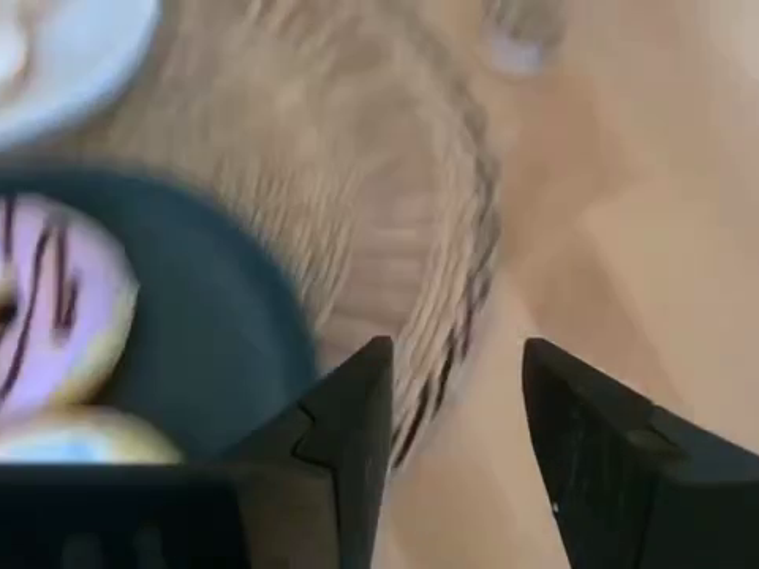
if the gripper shifts left, is it moving toward the mini donut at (24, 286)? -> yes
Which way does the mini donut at (24, 286) have to go in the picture to reach the white plate at (94, 32)? Up or down? -> up
Is the gripper to the left or right of the white plate at (94, 32) in the image? -> right
If the gripper were moved 17 centimeters forward, would its fingertips pass beyond the mini donut at (24, 286)? -> yes
